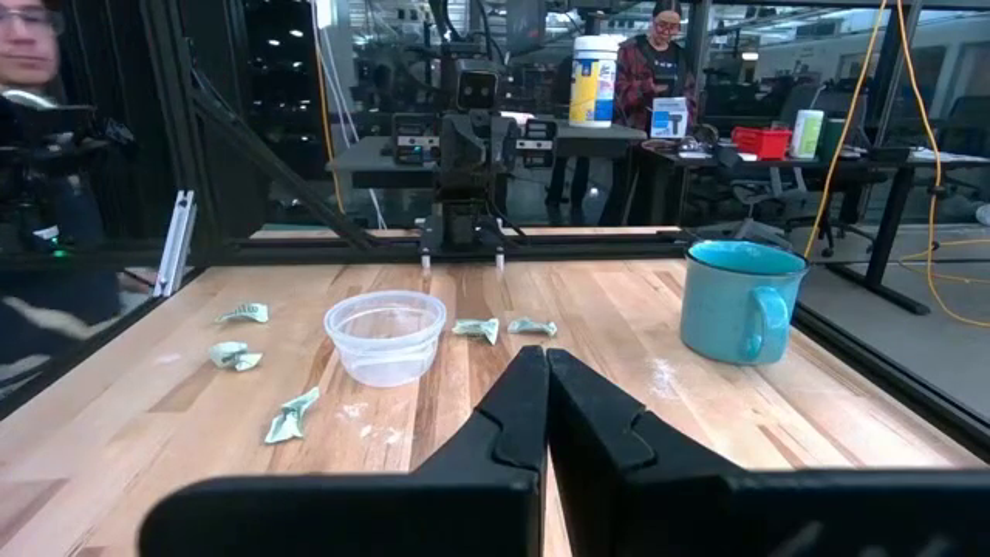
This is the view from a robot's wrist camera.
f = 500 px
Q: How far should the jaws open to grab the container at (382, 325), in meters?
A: Close to 0.090 meters.
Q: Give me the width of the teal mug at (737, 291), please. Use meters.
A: It's about 0.093 meters across.
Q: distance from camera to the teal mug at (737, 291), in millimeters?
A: 447 millimeters or so.
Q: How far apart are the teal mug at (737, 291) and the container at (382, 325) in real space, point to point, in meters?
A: I'd say 0.335 meters.
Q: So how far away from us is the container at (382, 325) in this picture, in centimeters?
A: Close to 50.2 centimeters.
